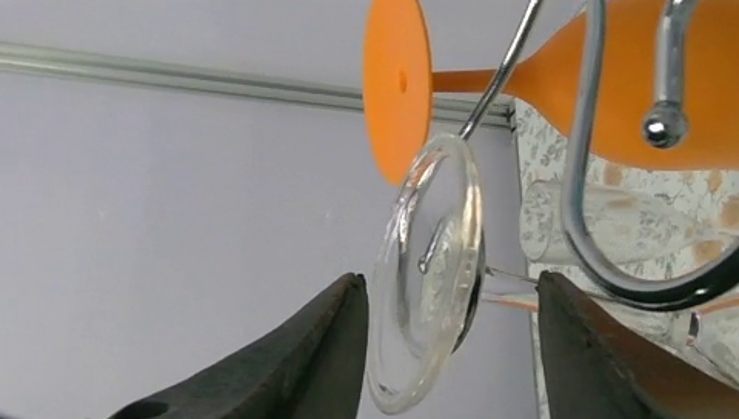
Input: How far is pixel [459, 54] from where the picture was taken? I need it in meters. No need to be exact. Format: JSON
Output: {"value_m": 0.96}
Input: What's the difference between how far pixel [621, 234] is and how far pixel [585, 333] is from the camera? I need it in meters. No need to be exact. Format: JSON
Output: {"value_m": 0.59}
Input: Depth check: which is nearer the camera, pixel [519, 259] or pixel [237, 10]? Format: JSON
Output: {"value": "pixel [237, 10]"}
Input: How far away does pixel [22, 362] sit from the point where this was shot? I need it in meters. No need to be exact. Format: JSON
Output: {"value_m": 0.87}
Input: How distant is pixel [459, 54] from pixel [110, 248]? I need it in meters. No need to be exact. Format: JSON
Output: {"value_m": 0.55}
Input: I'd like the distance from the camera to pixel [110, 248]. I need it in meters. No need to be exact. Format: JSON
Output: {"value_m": 0.94}
